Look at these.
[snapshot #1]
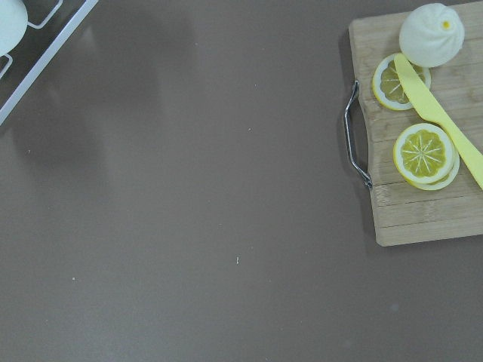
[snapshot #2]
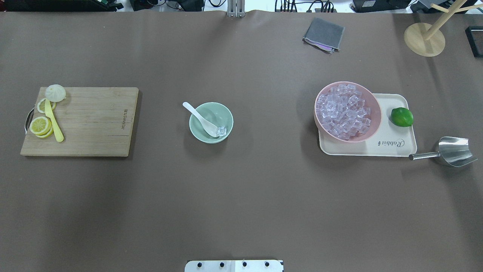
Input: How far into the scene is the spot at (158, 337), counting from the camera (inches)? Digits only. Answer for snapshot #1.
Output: 15.5
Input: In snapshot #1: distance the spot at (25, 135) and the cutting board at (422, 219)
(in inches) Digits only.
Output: 17.4
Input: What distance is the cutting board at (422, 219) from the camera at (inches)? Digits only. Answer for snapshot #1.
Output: 14.2
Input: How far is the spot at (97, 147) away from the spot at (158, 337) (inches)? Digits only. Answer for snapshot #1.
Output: 8.8
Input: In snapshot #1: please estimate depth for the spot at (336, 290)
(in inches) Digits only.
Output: 15.1
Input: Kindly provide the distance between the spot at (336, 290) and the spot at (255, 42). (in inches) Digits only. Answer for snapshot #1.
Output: 11.2
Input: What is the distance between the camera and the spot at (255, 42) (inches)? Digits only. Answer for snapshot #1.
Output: 15.0
